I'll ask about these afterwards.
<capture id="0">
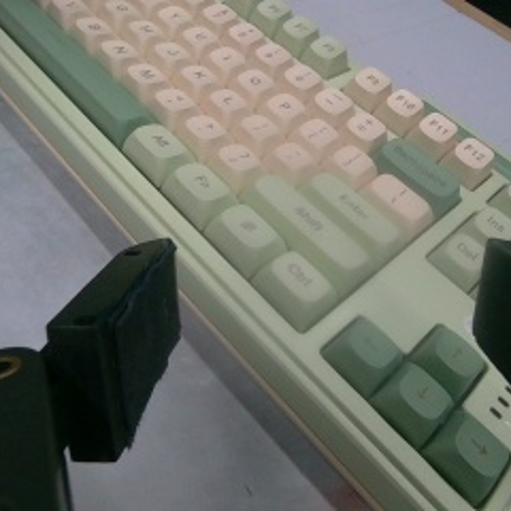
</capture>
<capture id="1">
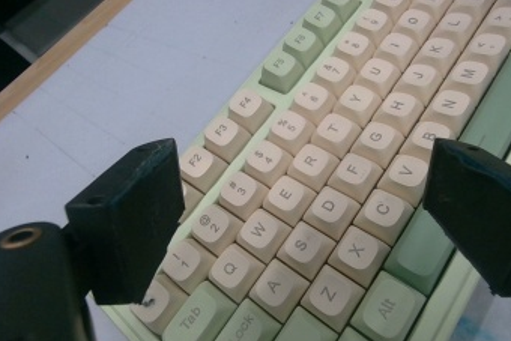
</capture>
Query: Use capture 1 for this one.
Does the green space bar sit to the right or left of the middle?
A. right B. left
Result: A.
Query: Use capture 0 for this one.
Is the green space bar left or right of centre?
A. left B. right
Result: A.
